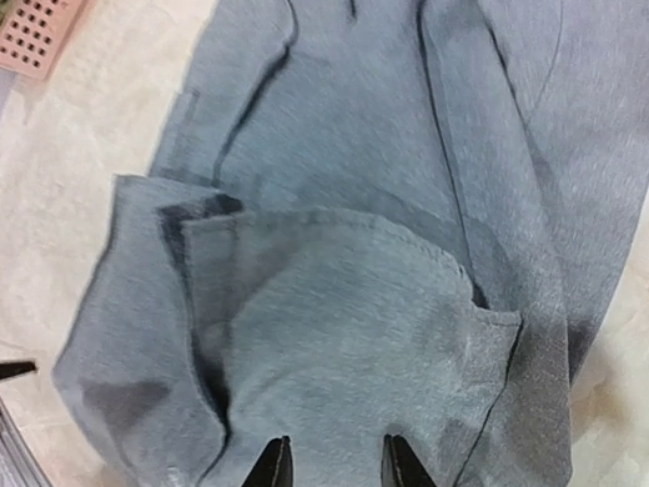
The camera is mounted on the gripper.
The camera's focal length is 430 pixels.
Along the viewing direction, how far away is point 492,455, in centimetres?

13.1 cm.

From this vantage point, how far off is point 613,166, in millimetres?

138 mm.

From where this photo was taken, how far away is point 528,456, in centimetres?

12.2 cm.

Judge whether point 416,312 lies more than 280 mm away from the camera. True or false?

False.

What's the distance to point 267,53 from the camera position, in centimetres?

22.4 cm.

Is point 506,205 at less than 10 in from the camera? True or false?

True.

